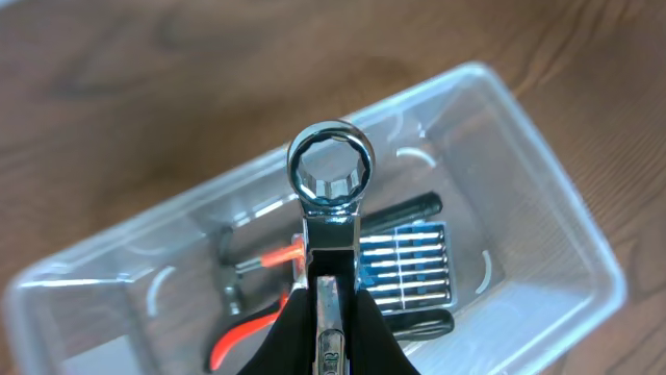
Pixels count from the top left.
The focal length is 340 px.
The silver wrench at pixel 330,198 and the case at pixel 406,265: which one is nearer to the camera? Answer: The silver wrench.
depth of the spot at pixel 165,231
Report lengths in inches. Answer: 8.1 inches.
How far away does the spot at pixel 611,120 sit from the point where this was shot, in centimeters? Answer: 36.4 centimeters.
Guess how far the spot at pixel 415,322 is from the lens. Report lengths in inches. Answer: 10.4 inches.
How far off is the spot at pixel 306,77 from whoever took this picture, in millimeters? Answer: 324 millimeters.
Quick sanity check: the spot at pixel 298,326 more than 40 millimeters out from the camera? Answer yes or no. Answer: Yes.
